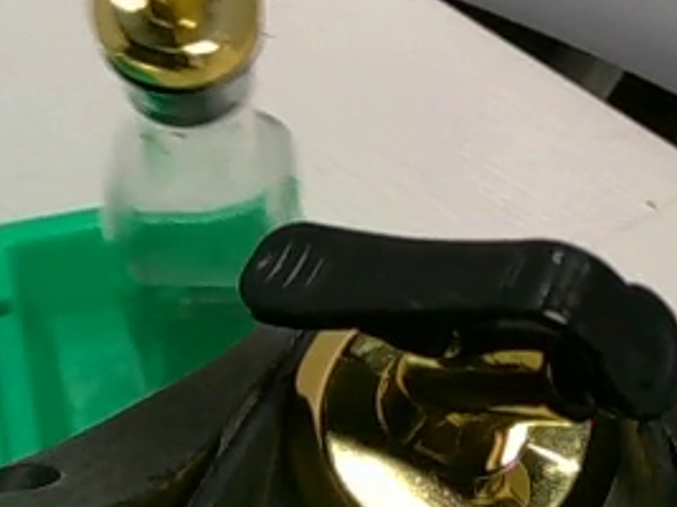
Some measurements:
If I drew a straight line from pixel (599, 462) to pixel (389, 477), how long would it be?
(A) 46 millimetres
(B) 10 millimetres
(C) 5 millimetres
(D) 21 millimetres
(D) 21 millimetres
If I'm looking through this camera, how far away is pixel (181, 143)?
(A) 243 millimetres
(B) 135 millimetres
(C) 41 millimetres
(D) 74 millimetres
(A) 243 millimetres
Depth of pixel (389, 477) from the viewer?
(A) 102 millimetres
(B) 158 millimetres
(A) 102 millimetres
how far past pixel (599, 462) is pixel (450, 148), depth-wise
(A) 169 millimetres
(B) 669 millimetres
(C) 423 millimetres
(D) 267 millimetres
(C) 423 millimetres
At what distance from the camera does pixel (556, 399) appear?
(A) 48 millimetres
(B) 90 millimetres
(B) 90 millimetres
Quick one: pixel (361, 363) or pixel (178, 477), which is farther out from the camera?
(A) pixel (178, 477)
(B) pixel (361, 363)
(B) pixel (361, 363)
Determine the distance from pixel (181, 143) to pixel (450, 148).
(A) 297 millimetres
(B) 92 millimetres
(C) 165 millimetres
(A) 297 millimetres
